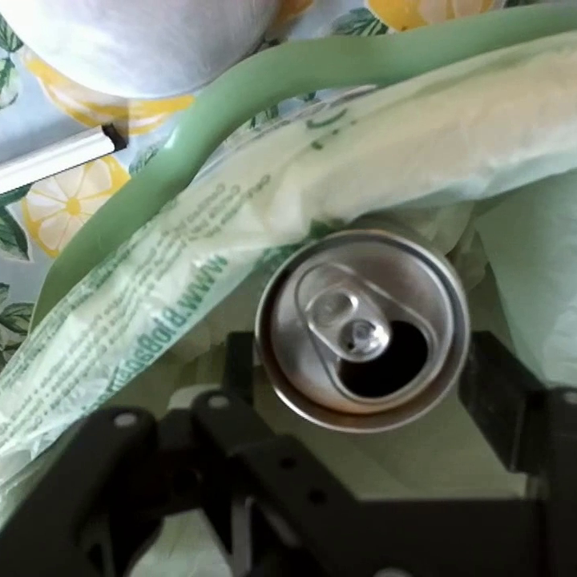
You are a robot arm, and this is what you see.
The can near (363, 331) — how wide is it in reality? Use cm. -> 5.5 centimetres
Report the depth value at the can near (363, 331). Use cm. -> 15.2 centimetres
